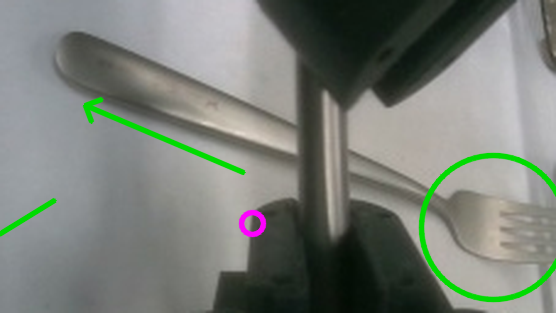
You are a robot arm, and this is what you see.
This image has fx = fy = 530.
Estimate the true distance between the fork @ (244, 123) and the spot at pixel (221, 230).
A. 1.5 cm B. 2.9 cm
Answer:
B
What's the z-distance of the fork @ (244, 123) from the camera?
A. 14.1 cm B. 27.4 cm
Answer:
A
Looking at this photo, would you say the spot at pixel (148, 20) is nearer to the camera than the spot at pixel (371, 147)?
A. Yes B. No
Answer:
A
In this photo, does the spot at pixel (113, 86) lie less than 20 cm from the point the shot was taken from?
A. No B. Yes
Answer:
B
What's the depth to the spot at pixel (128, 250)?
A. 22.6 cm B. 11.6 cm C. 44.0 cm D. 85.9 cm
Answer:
B
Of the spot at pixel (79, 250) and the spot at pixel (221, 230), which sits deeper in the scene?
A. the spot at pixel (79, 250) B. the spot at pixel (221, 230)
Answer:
B
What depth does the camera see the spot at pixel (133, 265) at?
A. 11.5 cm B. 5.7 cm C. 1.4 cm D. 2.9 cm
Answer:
A
